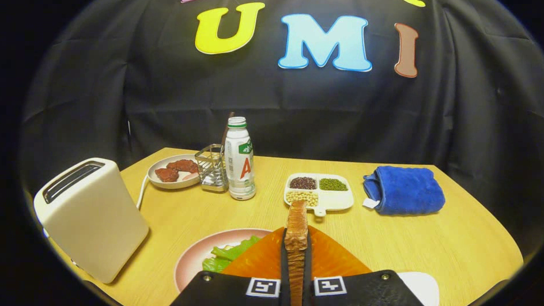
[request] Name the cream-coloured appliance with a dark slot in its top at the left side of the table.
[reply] A toaster
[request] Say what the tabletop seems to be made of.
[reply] Light wood or wood-look laminate
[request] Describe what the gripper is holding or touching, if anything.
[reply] The gripper seems to be holding a thin, brown, rough-textured item between its orange fingers.
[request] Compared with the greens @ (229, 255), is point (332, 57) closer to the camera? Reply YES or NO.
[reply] NO.
